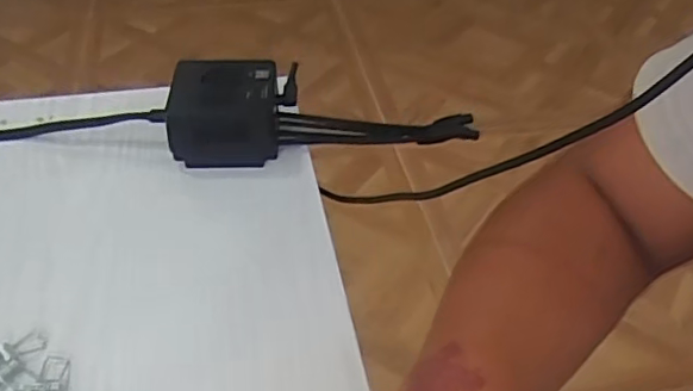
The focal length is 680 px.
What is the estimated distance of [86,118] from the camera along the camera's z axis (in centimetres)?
52.0

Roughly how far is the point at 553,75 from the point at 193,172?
1708 millimetres

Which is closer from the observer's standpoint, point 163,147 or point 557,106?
point 163,147

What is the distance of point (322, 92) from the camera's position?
6.521 feet

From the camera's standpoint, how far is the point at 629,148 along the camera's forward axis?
1.242ft

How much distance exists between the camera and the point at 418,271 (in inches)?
54.05

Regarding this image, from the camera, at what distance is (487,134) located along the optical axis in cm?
181.3

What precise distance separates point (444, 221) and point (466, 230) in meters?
0.051

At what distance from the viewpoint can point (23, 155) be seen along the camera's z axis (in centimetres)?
52.1

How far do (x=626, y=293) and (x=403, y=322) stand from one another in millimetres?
891

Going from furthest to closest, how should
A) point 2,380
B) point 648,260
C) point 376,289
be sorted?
point 376,289
point 648,260
point 2,380

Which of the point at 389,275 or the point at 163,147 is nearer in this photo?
the point at 163,147

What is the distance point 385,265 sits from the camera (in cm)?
136.2

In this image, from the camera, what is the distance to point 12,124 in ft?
1.754

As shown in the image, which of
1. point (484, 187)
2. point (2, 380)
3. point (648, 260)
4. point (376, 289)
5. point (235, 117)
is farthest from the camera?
point (484, 187)

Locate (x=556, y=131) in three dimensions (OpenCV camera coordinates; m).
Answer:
(0.588, -0.178, 1.904)

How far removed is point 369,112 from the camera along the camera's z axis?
2.105 meters

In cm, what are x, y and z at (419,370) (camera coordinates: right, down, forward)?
(3.6, 8.7, 33.8)

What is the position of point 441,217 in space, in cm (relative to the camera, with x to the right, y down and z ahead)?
(20.6, 4.8, 147.9)

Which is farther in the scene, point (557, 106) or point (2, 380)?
point (557, 106)

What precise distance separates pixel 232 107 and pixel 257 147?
34 mm

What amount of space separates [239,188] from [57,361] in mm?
179

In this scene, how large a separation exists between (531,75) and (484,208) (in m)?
0.647
